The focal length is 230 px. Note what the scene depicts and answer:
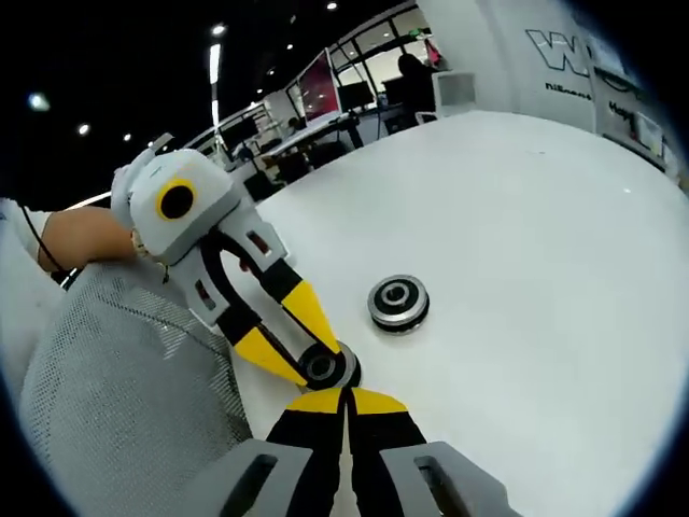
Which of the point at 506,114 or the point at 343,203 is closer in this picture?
the point at 343,203

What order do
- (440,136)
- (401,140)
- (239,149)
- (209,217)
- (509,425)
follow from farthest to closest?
(239,149) → (401,140) → (440,136) → (209,217) → (509,425)

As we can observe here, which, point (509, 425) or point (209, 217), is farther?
point (209, 217)

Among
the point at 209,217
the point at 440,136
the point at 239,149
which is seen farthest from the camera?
the point at 239,149

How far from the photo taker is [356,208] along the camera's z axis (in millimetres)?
312

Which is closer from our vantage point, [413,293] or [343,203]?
[413,293]

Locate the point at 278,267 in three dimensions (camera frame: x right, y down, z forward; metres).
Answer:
(-0.044, -0.004, 0.141)

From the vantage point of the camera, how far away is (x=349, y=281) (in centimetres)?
21.0

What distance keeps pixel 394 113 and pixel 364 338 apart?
2024 mm

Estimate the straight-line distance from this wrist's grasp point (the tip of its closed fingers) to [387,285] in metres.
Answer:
0.070

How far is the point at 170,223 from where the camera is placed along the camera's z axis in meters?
0.107

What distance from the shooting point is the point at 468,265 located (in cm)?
17.2

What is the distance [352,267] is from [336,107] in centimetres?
55.6

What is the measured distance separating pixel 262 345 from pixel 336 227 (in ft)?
0.649

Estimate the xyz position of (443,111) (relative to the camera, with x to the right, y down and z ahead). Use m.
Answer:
(0.697, -1.183, 1.230)

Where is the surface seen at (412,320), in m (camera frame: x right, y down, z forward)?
(0.044, 0.030, 0.145)

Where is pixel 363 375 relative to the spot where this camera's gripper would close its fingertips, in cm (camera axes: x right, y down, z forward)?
(0.7, 0.6, 1.6)

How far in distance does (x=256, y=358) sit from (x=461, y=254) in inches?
7.10

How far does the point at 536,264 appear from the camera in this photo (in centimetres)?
14.3

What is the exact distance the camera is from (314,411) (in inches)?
3.00

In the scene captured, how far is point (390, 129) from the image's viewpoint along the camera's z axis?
165.7 centimetres

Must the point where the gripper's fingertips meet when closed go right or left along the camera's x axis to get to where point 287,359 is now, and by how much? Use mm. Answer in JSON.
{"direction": "left", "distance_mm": 41}

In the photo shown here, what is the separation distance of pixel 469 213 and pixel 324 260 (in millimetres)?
170

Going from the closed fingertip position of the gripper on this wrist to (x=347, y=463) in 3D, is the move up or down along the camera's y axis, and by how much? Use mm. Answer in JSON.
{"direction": "down", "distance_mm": 50}

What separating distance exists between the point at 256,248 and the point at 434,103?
1786mm

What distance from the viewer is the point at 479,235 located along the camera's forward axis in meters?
0.191

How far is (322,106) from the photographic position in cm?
58.2
